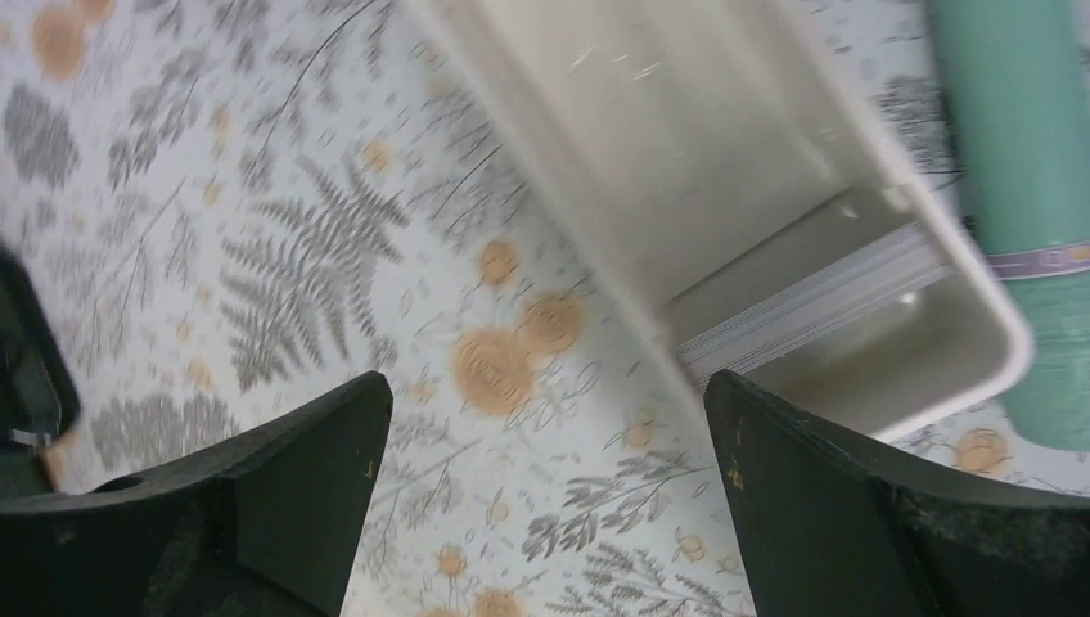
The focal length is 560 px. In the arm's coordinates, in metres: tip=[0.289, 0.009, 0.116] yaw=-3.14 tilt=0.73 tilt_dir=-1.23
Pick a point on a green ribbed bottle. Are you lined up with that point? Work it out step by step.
Green ribbed bottle: pixel (1008, 44)
Where the gripper would land, going straight down: (620, 308)
Error right in the picture ≈ 0.127 m
Error up in the picture ≈ 0.096 m
Picture right, in the arm's axes = (cos(yaw), sin(yaw)) = (cos(-3.14), sin(-3.14)) = (-1.000, -0.002)
Picture up, in the arm's axes = (-sin(yaw), cos(yaw)) = (0.002, -1.000)
Move = error right × picture right + error up × picture up = 0.127 × (-1.000, -0.002) + 0.096 × (0.002, -1.000) = (-0.127, -0.096) m
Target = tip + move = (0.289, 0.009) + (-0.127, -0.096) = (0.162, -0.087) m
Distance to move = √((-0.127)² + (-0.096)²) = 0.159 m
Lined up (within 0.02 m)? 0.159 ≥ 0.02, so no
